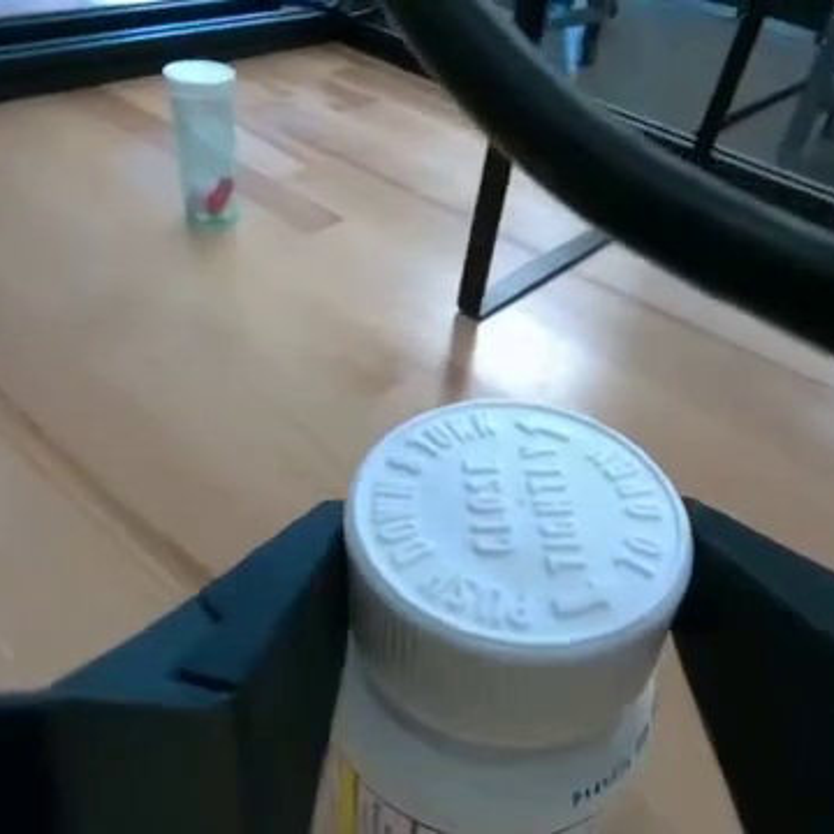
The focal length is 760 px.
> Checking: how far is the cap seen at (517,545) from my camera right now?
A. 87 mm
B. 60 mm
A
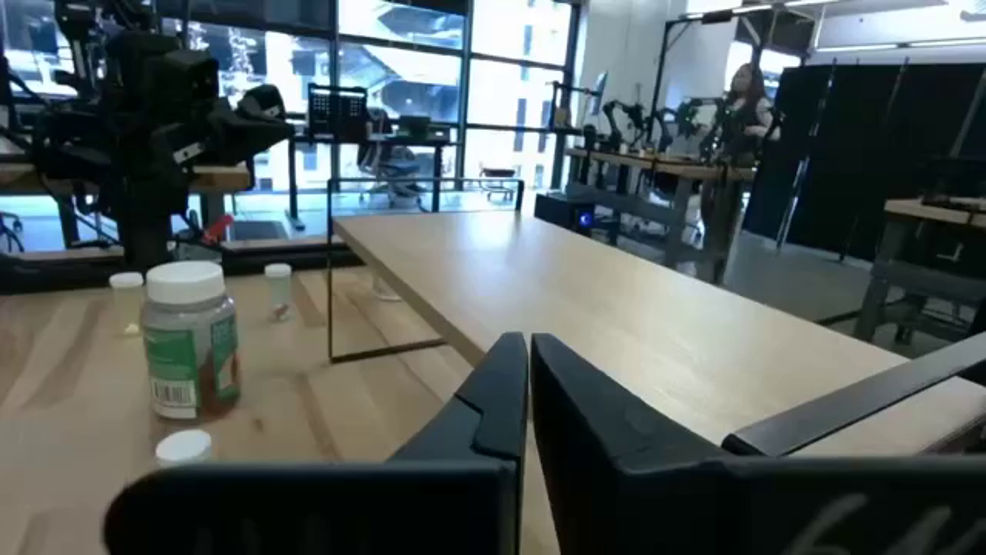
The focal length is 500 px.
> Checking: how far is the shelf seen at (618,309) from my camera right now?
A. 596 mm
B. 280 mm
B
